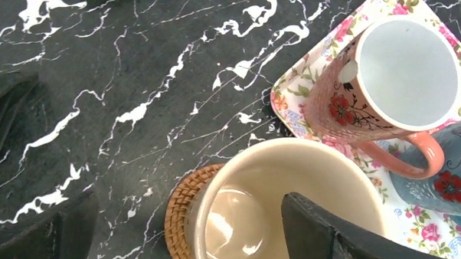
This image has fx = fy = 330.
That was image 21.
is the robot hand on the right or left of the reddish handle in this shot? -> left
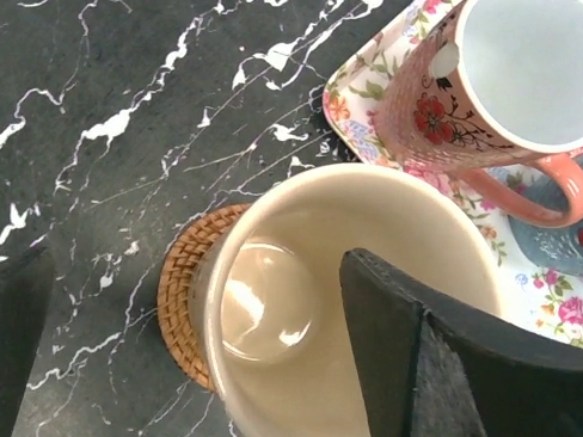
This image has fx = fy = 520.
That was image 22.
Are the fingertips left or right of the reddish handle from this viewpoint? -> left
